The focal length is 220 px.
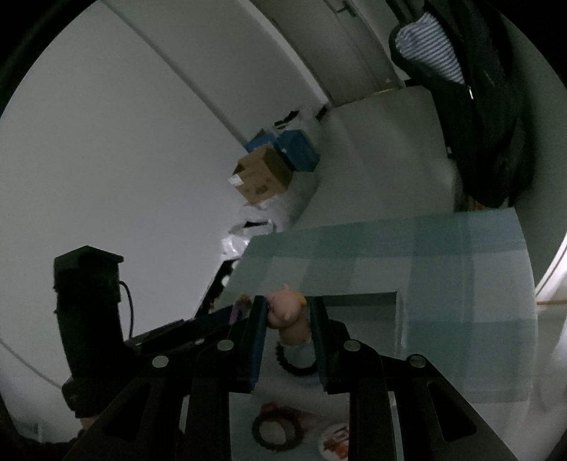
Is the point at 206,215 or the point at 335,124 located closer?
the point at 206,215

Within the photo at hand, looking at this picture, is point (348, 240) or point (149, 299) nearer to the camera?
point (348, 240)

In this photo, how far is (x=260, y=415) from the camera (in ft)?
0.537

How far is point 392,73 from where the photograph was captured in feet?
4.670

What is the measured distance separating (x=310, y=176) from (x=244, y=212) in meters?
0.423

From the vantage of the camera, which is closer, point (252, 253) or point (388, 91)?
point (252, 253)

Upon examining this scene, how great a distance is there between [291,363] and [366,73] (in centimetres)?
237.2

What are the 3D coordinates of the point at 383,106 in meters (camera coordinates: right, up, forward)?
(0.792, 1.168, 1.438)

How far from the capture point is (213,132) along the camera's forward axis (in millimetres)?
1070

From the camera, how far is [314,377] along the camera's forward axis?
7.26 inches

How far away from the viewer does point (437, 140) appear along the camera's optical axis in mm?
862

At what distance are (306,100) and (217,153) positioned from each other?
1.271m

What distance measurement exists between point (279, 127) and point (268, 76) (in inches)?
25.98

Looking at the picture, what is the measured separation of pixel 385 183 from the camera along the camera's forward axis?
2.997 feet

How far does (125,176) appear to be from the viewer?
741 mm

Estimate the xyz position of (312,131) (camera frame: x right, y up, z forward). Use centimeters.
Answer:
(16.2, 78.2, 135.1)

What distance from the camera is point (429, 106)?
3.565ft

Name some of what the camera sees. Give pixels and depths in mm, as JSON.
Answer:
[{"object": "pig charm", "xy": [288, 313], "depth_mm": 105}]
